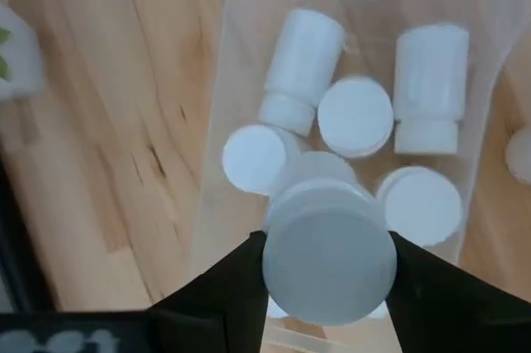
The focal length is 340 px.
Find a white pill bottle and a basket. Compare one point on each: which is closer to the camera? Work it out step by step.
White pill bottle: pixel (328, 259), depth ≈ 8.7 cm
Basket: pixel (215, 124), depth ≈ 25.8 cm
Depths: 8.7 < 25.8
Closer to the camera: white pill bottle
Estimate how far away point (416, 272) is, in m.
0.079
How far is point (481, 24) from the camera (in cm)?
21.6
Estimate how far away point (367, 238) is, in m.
0.086
